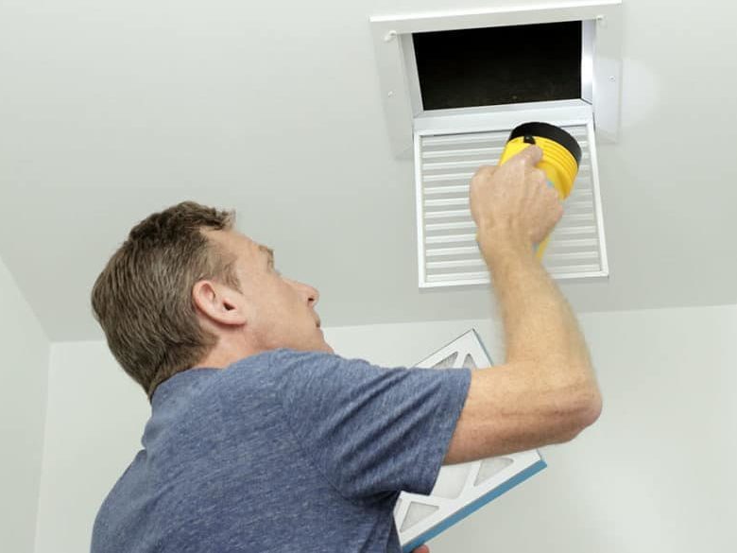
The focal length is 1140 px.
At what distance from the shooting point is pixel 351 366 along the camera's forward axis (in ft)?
3.99

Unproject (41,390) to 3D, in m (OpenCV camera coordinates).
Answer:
(-0.71, 0.25, 2.45)

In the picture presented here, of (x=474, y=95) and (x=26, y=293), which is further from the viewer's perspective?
(x=26, y=293)

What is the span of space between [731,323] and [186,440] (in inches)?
59.3

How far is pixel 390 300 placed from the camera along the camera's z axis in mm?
2407

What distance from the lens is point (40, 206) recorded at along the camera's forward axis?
220 centimetres

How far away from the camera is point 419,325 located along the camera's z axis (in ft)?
8.12

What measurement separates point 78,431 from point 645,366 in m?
1.21

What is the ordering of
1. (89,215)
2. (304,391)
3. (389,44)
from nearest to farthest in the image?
(304,391) < (389,44) < (89,215)

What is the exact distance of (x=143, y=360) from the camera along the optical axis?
142 cm

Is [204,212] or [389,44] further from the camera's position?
[389,44]

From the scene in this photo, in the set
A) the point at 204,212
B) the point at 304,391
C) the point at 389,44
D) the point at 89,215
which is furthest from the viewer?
the point at 89,215

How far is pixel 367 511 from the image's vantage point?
4.04ft

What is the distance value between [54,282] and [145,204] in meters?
0.32

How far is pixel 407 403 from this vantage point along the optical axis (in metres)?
1.19

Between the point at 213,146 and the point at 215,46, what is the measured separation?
229mm

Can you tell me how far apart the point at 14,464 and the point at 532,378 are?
4.70 feet

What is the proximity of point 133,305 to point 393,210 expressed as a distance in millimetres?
862

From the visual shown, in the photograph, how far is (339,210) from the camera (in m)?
2.20

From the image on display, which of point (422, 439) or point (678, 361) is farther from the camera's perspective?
point (678, 361)

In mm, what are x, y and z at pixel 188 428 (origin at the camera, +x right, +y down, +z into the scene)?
(-194, 164, 1226)

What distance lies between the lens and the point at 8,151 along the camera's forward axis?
209 cm

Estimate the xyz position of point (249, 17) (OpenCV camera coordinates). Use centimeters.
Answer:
(-19, -42, 185)
